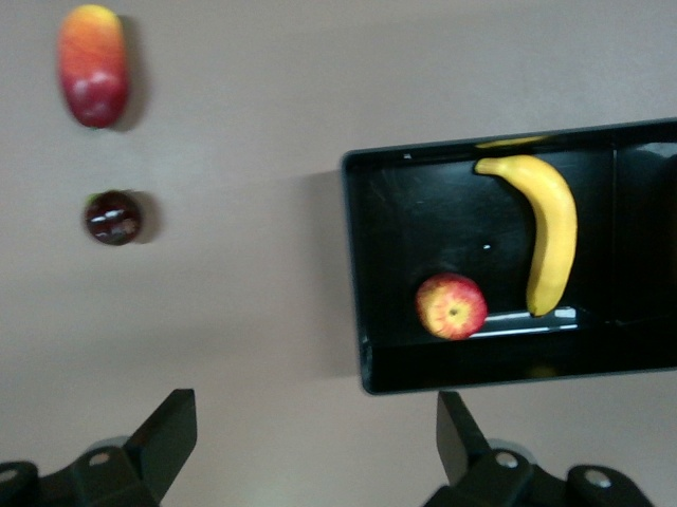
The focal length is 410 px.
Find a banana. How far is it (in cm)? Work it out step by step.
Position in the image: (546, 190)
Endpoints: (513, 156), (564, 290)
Apparent size = √((564 − 513)² + (290 − 156)²) = 143 px
True size ≈ 15.9 cm
Depth = focal length × true size / apparent size = 410 × 15.9 / 143 = 45.6 cm
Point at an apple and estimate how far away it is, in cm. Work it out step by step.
Position in the image: (452, 311)
Endpoints: (435, 274), (466, 337)
Apparent size = √((466 − 435)² + (337 − 274)²) = 70 px
True size ≈ 7.4 cm
Depth = focal length × true size / apparent size = 410 × 7.4 / 70 = 43.3 cm
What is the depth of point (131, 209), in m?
0.45
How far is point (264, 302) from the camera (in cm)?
49.9
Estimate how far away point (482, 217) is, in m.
0.47
